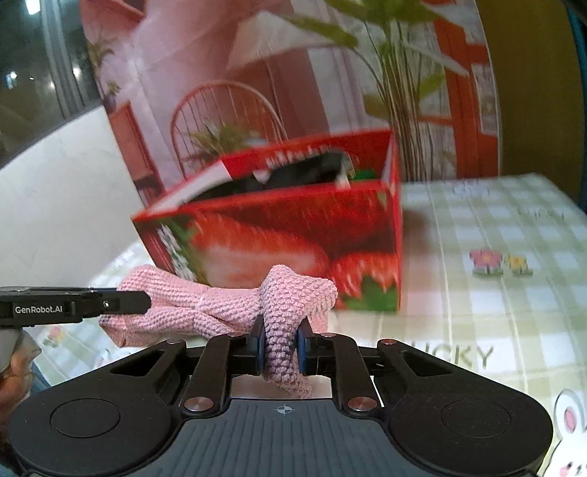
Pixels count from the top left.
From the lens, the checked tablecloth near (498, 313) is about 201 millimeters away.
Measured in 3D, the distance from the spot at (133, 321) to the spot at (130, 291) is 24 millimeters.
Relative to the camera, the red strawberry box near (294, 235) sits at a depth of 237 millimeters.
